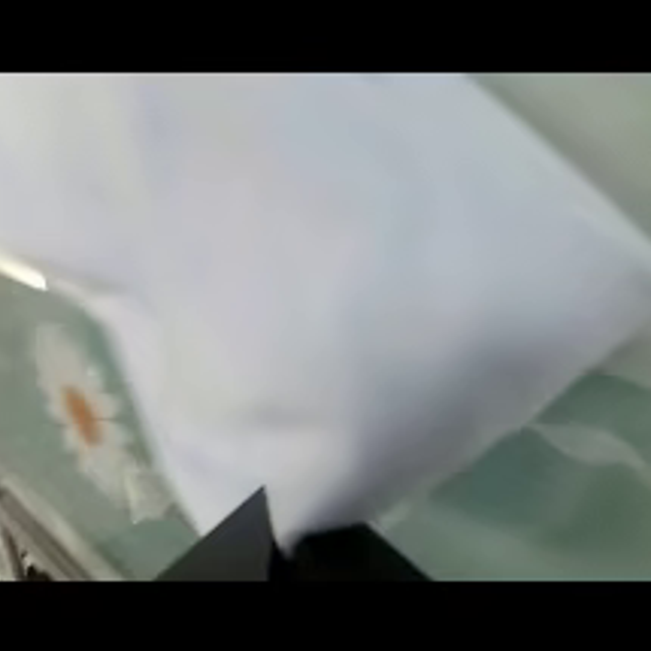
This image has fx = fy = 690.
Find the distance between point (610, 168) and point (501, 504). [centimetres] Tell me briefly. About 10.0 cm.
Seen from the camera, which is farther off, point (513, 558) or point (625, 389)? Tell me briefly. I'd go with point (513, 558).
Under 7.6 cm from the camera, point (585, 392)? Return a boolean. False
Please estimate how far point (513, 558) lies from point (625, 389). [centimetres] Tell me briefly. About 6.9 cm.
Estimate the distance from the camera to point (501, 504). [centimetres] Tell me briefly. It's roughly 20.2 cm from the lens.
Which is closer to the camera if you compare point (443, 552) and point (619, 174)? Tell me briefly. Point (619, 174), by the look of it.
